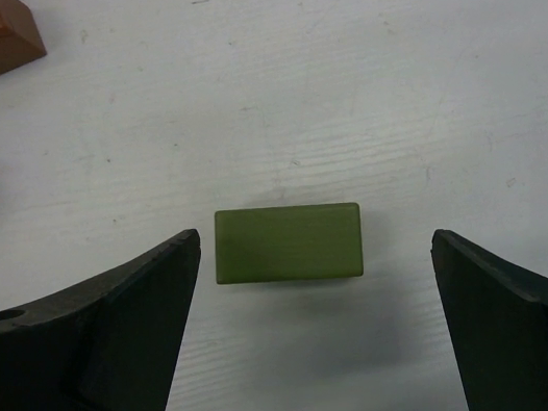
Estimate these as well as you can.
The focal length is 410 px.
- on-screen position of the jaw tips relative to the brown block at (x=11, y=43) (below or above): Below.
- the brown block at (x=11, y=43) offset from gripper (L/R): Left: 14.3cm.
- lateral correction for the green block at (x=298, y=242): Left: 0.8cm.
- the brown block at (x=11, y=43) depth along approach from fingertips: 8.9cm.
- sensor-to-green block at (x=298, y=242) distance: 16.0cm.
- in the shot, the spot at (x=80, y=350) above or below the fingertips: Below.
